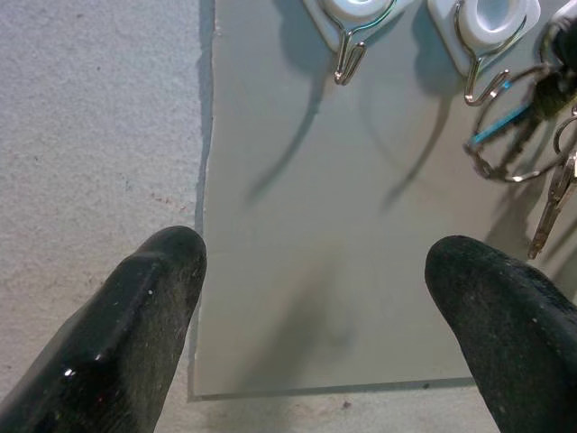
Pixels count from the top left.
How far apart are the spot at x=529, y=221 and the spot at x=275, y=167 in real space, point to point? Tell me briefly.
I'd say 5.6 in.

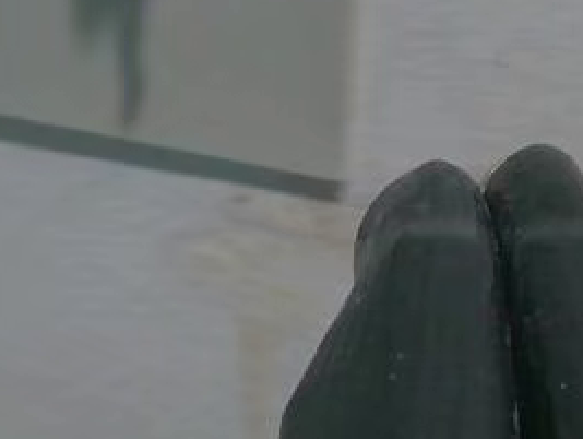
How far apart are the spot at x=295, y=208 and the spot at x=291, y=271 in real space, point to point? Tell me briefly.
I'd say 1.0 in.

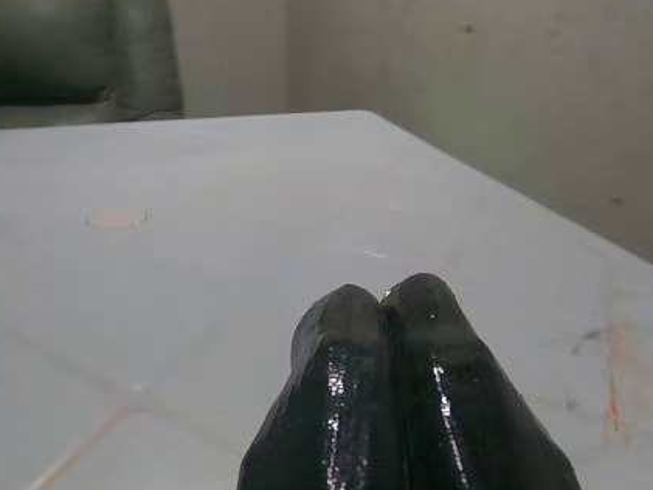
How far apart are the spot at x=19, y=382 and the spot at x=596, y=343 in real space, point to point? Tell me briefly.
I'd say 12.9 in.

